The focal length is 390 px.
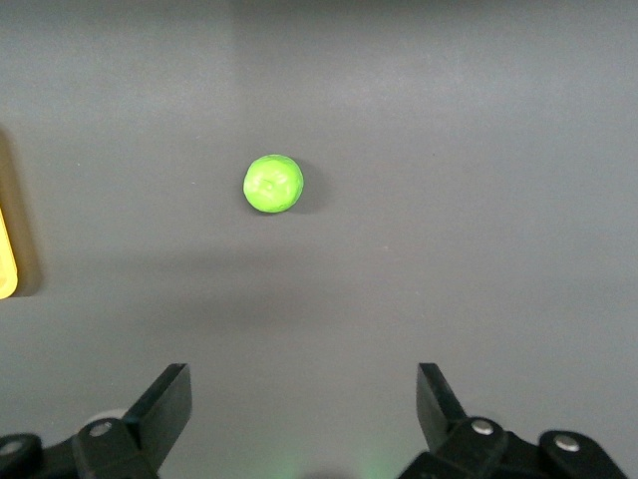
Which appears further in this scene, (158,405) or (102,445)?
(158,405)

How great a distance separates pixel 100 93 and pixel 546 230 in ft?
2.140

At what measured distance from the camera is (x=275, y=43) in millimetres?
498

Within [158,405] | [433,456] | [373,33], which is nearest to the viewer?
[433,456]

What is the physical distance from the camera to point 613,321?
589 millimetres

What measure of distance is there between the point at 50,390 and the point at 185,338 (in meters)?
0.258

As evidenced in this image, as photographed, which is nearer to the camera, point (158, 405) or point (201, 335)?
point (158, 405)

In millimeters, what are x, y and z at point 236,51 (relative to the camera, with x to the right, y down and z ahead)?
(-111, -248, 501)

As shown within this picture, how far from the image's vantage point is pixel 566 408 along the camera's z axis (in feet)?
2.064

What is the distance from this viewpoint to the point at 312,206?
1.806 feet

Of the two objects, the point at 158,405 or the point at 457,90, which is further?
the point at 457,90

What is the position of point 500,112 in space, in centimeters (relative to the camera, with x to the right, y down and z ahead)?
(24.1, -17.3, 51.4)

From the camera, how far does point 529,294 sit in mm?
579

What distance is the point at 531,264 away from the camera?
0.567 metres

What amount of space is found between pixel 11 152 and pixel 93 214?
0.446 feet

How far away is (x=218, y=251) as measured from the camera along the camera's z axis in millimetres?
570

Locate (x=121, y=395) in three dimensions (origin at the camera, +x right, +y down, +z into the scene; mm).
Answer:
(-334, 257, 637)

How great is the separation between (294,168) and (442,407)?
410 millimetres

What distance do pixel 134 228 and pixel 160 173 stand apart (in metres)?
0.093

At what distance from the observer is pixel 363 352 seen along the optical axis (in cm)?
60.9

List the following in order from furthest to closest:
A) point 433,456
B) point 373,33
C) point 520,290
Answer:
point 520,290 → point 373,33 → point 433,456

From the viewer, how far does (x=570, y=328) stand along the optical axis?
593 mm

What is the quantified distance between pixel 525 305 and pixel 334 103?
41.4cm
